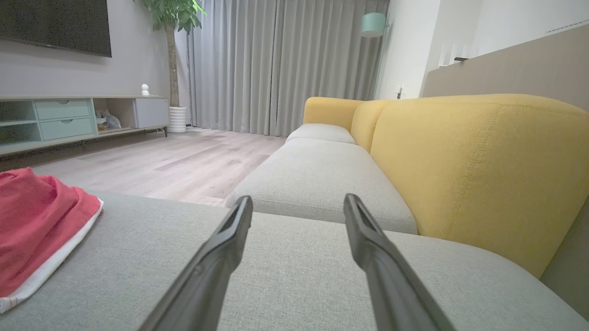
10 ft: is the low cabinet located at 69,119 farther than that from the camera? Format: JSON -> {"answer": false}
0.79 ft: is the surface at 496,139 farther than that from the camera? Format: JSON -> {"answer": true}
0.43 ft: is the surface at 210,275 farther than that from the camera? Format: JSON -> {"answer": false}
7.4 ft: is the surface at 271,19 farther than that from the camera? Format: JSON -> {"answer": true}
3.5 ft: is the surface at 75,19 farther than that from the camera? Format: JSON -> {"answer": true}
3.4 ft: is the surface at 135,21 farther than that from the camera? Format: JSON -> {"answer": true}
